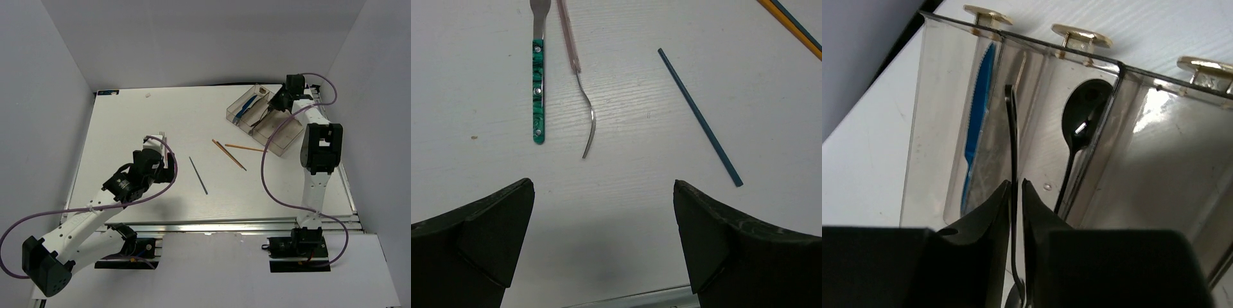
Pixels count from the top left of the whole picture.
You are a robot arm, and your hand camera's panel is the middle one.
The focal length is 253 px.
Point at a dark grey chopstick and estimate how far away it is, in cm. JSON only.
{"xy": [700, 119], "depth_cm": 29.4}
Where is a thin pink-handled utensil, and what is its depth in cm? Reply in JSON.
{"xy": [579, 83], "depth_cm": 28.8}
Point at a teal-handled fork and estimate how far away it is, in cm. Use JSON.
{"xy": [538, 90], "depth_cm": 27.7}
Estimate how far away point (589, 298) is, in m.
0.287
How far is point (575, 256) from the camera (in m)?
0.287
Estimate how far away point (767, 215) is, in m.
0.300
